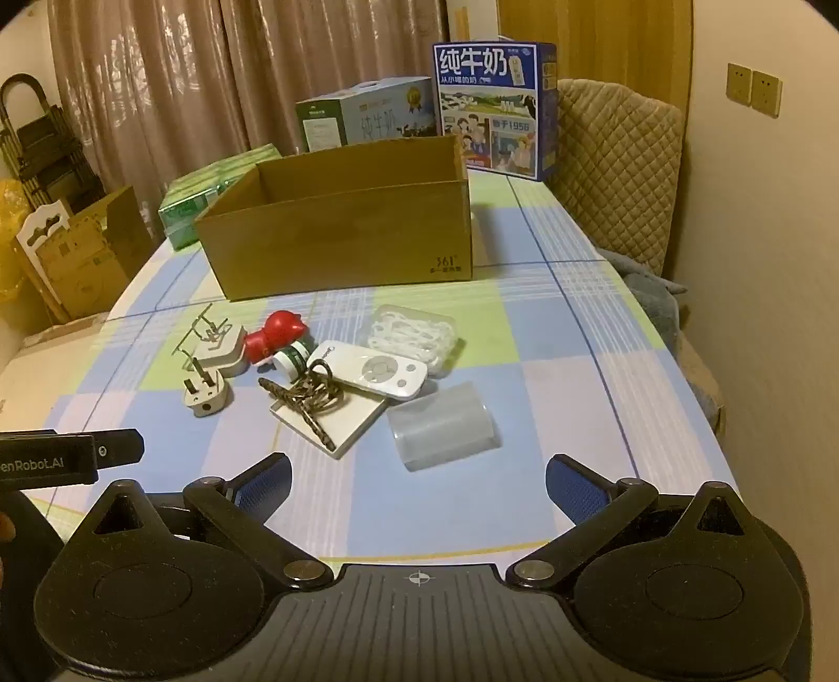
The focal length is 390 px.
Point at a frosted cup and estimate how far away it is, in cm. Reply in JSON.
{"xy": [450, 425], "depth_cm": 29.5}
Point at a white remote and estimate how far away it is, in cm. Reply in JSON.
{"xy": [380, 372], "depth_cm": 33.8}
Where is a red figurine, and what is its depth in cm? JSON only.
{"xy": [283, 328], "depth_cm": 38.1}
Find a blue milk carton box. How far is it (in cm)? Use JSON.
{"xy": [496, 91], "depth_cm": 58.6}
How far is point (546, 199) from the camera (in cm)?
61.6
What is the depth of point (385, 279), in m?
0.468
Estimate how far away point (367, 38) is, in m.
1.123
